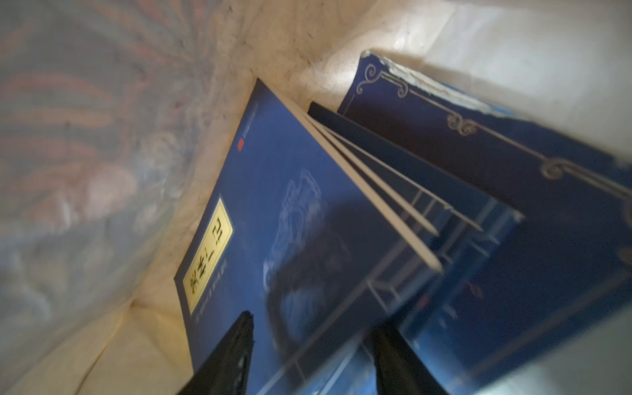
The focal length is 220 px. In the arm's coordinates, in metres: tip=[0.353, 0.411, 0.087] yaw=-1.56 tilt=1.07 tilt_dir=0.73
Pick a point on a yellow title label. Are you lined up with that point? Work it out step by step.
Yellow title label: at (210, 253)
Going straight down, the gripper lands at: (313, 322)
Error right in the image: about -0.087 m
Error up in the image: about 0.027 m
Image right, in the arm's axes = (cos(yaw), sin(yaw)) = (cos(-1.56), sin(-1.56)) = (0.011, -1.000)
Image up, in the arm's axes = (-sin(yaw), cos(yaw)) = (1.000, 0.011)
Move = error right * image right + error up * image up = -0.087 * (0.011, -1.000) + 0.027 * (1.000, 0.011) = (0.026, 0.087) m
Target = tip + move = (0.353, 0.411) + (0.026, 0.087) = (0.379, 0.498) m
Distance to move = sqrt(0.026^2 + 0.087^2) = 0.091 m
Lined up (within 0.02 m)? 0.091 >= 0.02, so no
